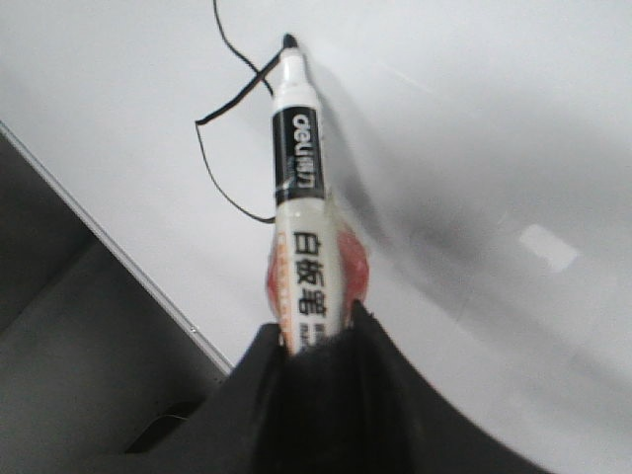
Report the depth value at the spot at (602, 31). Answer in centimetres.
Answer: 9.5
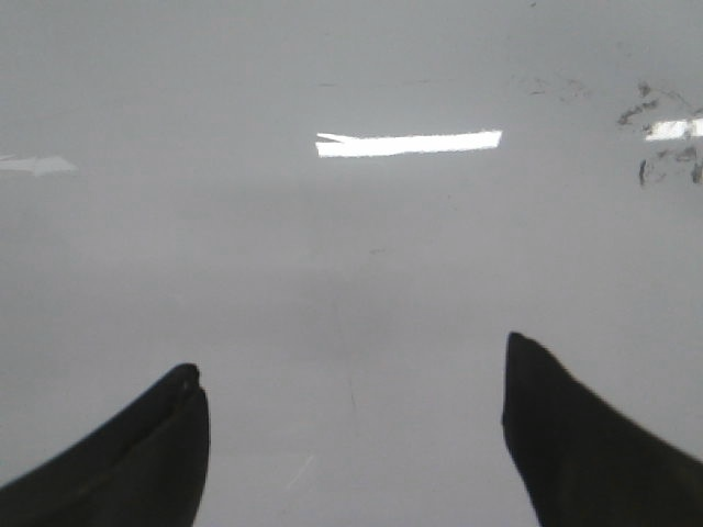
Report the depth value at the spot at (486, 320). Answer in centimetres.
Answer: 33.2
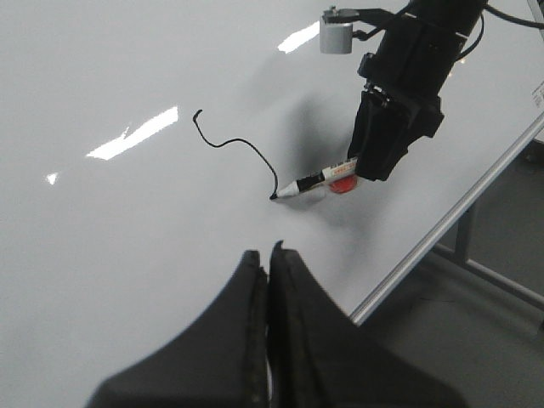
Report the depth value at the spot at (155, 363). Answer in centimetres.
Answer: 5.9
